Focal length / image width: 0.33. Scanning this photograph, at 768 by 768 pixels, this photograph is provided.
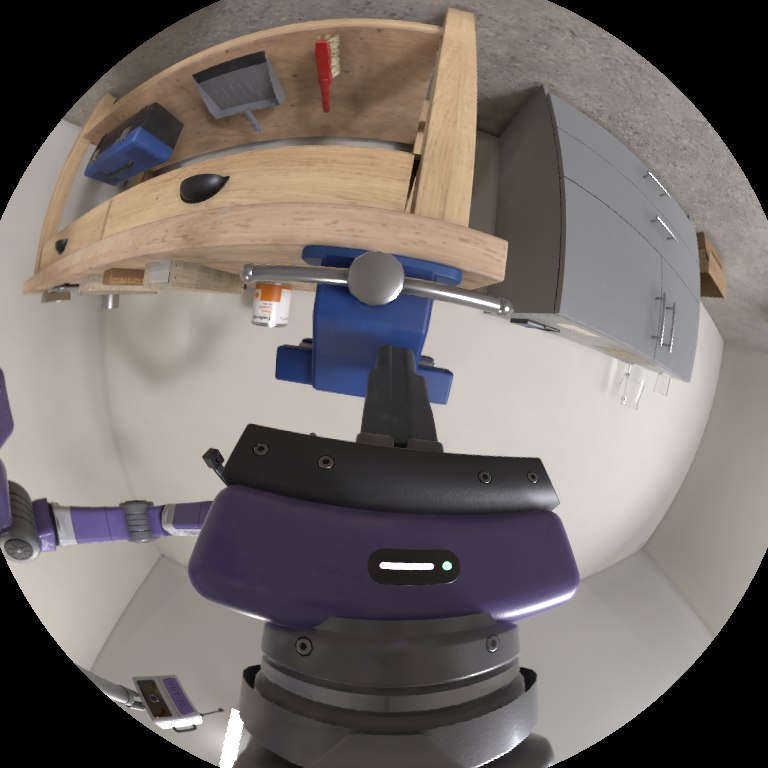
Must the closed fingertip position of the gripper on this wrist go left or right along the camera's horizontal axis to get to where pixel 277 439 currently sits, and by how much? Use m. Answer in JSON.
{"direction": "left", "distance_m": 0.034}

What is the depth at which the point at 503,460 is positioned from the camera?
0.227 feet

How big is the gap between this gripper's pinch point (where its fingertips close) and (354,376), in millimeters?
37

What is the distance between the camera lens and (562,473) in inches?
41.40

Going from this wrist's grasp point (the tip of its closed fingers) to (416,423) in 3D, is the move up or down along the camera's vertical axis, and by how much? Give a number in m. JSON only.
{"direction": "down", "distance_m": 0.025}

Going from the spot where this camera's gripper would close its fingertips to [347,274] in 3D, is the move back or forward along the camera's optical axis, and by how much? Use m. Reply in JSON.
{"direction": "back", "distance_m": 0.035}

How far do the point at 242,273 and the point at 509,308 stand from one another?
154mm

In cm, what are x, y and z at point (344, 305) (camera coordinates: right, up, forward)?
(-2.4, 4.9, 14.9)

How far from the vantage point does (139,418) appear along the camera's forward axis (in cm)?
90.3

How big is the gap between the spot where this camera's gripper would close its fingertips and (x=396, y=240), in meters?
0.145

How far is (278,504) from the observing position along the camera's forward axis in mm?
47

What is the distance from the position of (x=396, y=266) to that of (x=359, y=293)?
23 mm

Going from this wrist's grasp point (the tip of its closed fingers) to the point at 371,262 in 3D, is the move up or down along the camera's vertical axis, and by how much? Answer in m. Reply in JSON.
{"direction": "up", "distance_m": 0.049}

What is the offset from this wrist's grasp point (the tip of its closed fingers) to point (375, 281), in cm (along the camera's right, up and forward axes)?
(-1.0, 4.0, -3.6)

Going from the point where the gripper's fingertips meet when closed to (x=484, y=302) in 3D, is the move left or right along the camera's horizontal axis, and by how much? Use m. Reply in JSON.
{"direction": "right", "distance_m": 0.051}

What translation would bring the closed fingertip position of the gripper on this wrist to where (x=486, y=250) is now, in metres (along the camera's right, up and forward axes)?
(0.101, 0.128, 0.069)

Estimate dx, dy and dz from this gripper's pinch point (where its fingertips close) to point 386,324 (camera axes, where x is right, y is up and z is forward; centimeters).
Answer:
(-0.4, 2.6, 0.0)

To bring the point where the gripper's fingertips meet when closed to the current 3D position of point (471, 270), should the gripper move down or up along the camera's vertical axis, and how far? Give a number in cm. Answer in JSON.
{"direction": "up", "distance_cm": 10.5}

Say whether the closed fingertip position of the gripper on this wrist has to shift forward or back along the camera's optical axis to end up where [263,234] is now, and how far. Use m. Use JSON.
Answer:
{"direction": "forward", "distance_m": 0.057}

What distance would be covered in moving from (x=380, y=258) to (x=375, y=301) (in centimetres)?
2.2
